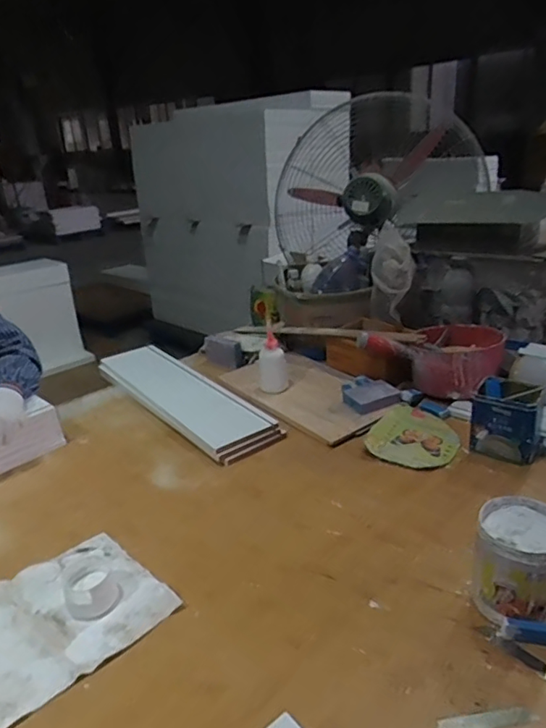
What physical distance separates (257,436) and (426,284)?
2.025 feet

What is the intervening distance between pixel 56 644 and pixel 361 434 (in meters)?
0.60

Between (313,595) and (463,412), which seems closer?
(313,595)

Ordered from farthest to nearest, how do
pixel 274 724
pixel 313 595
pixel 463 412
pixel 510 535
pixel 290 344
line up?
pixel 290 344, pixel 463 412, pixel 313 595, pixel 510 535, pixel 274 724

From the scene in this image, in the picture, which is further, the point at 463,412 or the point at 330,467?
the point at 463,412

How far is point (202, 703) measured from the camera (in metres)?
0.56

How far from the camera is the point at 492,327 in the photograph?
1.27m

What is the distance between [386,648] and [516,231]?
924 mm

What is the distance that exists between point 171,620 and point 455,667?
329 millimetres

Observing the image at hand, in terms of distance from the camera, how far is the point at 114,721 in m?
0.55

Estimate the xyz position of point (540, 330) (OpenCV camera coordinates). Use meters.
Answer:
(0.606, -0.076, 1.223)

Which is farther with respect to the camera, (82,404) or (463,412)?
(82,404)

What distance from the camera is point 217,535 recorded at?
2.575ft

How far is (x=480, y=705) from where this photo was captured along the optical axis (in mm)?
548

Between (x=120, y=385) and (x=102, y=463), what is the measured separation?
308 mm

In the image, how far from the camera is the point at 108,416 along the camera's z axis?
113.5 centimetres

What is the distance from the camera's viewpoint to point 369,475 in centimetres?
90.5

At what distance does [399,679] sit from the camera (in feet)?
1.88

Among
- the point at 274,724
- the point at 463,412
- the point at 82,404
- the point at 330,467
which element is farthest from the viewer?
the point at 82,404

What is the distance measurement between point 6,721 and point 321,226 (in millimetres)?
1596

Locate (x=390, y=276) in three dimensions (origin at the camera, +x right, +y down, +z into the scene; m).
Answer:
(0.270, -0.200, 1.238)

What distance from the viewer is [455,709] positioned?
0.54 metres

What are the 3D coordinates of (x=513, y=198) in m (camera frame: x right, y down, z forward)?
(0.549, -0.377, 1.231)
